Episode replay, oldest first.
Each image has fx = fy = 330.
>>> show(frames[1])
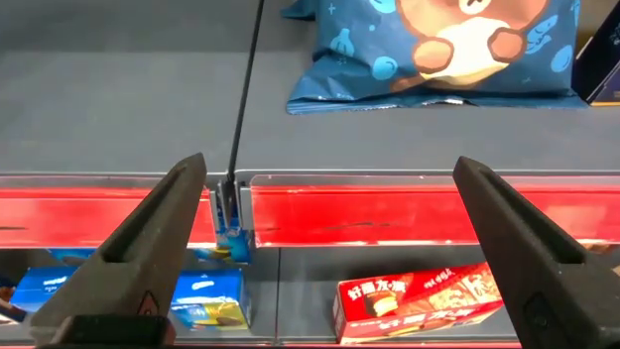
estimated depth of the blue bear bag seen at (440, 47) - 7.5 inches.
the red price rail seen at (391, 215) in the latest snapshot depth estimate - 7.7 inches.
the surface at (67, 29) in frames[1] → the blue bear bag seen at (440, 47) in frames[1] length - 13.1 inches.
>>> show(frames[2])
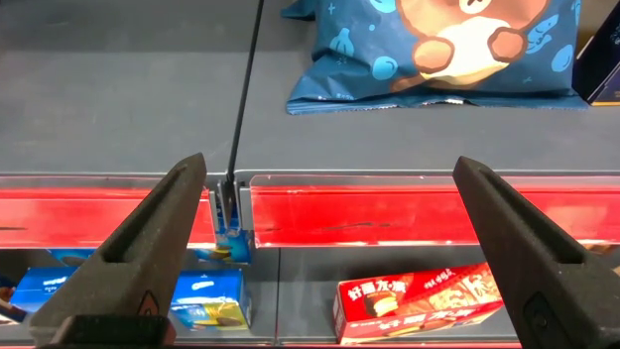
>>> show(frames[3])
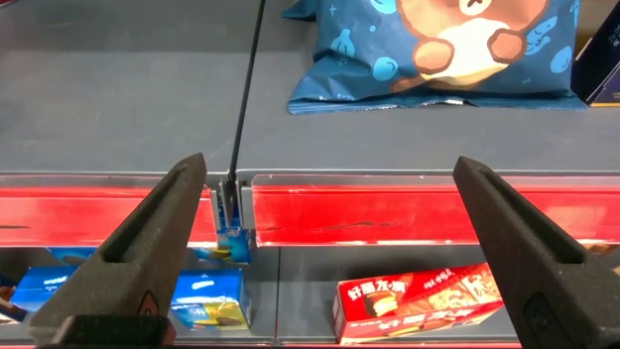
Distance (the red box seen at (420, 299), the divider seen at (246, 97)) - 14.7 inches.
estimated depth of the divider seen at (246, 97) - 9.5 inches.
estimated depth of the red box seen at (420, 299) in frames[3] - 17.9 inches.
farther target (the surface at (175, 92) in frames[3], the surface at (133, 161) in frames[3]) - The surface at (175, 92) in frames[3].
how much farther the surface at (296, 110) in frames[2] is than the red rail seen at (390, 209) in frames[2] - 1.2 inches.
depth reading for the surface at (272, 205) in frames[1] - 7.5 inches.
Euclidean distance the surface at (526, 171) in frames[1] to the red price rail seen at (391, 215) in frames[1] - 3.4 inches.
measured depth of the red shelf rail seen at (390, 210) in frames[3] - 7.7 inches.
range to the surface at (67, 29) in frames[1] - 12.0 inches.
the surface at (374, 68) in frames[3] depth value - 7.9 inches.
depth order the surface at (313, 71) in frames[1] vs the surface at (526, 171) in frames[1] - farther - The surface at (313, 71) in frames[1].
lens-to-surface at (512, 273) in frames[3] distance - 3.5 inches.
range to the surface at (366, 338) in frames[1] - 18.6 inches.
